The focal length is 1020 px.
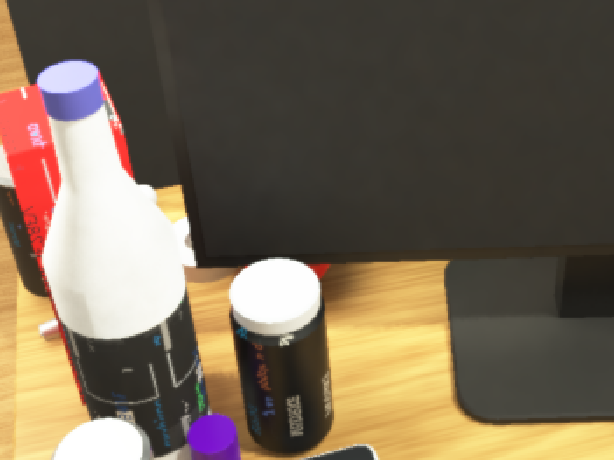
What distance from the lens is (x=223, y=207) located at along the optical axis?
0.69 metres

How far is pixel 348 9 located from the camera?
0.59 metres

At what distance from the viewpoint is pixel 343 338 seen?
0.78m

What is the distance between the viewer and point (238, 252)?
2.352 ft

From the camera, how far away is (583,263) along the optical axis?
28.60 inches

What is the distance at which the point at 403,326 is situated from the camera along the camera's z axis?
784 millimetres

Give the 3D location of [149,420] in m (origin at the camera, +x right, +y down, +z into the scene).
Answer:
(-0.096, 0.116, 0.636)

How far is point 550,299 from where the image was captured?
0.78m

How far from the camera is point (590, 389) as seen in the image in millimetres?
711

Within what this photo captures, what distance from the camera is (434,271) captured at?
0.83 meters
